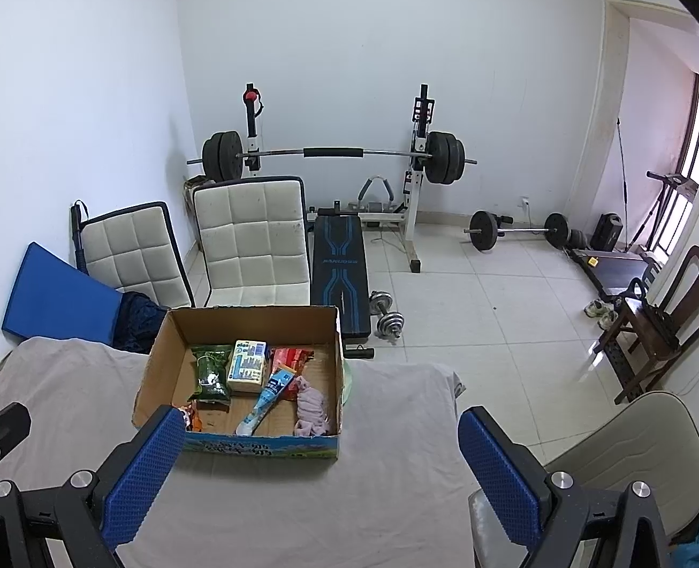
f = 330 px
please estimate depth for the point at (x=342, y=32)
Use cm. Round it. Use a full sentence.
The point at (x=342, y=32) appears at a camera distance of 156 cm.
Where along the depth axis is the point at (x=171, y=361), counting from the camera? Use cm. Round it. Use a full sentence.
The z-distance from the camera to the point at (x=171, y=361) is 56 cm.
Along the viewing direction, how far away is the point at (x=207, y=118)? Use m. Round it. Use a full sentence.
The point at (x=207, y=118) has a depth from the camera of 1.85 m.
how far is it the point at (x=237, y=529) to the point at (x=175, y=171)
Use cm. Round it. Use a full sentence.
The vector from the point at (x=237, y=529) to the point at (x=175, y=171) has a length of 194 cm.
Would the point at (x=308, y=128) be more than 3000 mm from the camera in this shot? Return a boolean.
False
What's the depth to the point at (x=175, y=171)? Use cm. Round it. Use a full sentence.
From the lens, the point at (x=175, y=171) is about 174 cm away.
